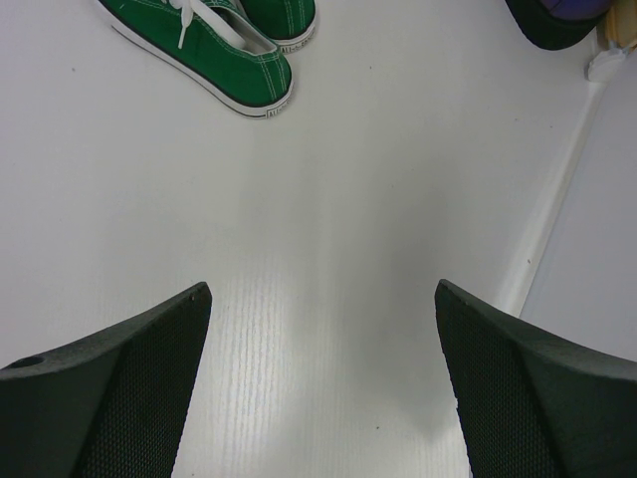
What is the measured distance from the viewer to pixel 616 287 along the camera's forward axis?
35.4 cm

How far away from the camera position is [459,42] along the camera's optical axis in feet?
1.262

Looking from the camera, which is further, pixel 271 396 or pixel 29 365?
pixel 271 396

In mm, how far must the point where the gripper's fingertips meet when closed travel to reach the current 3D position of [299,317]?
199

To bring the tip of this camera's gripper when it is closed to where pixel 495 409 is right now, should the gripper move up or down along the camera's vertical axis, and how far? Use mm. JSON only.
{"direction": "down", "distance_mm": 23}

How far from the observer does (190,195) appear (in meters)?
0.354

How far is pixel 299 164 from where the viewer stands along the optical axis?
0.361 m

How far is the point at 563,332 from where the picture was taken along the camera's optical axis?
13.64 inches

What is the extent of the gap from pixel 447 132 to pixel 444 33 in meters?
0.105

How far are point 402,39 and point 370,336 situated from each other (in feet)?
0.945

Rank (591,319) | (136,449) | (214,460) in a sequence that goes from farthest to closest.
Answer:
(591,319)
(214,460)
(136,449)

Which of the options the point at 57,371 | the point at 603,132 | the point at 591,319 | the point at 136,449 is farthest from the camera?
the point at 603,132

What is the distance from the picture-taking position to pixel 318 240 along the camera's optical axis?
0.351m

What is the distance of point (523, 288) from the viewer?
1.152 feet

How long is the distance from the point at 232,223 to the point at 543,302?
0.952 feet

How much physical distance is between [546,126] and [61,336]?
48.4 centimetres

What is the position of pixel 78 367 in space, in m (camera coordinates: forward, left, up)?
(0.072, 0.046, -0.024)

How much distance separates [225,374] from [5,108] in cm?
32.2

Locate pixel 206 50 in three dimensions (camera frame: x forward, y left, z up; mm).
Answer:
(328, 100, 161)

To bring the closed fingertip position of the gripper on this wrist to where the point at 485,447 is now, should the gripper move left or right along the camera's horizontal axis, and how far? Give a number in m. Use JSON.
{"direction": "right", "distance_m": 0.044}

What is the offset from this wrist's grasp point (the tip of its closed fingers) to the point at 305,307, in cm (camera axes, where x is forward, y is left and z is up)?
(19.3, 1.5, -4.0)

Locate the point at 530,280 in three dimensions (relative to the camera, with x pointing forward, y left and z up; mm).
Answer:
(352, -188, -36)

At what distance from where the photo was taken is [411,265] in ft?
1.151

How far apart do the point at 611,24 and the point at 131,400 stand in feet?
1.590

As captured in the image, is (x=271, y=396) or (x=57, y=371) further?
(x=271, y=396)

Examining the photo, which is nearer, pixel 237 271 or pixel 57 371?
pixel 57 371

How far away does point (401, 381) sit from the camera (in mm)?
336
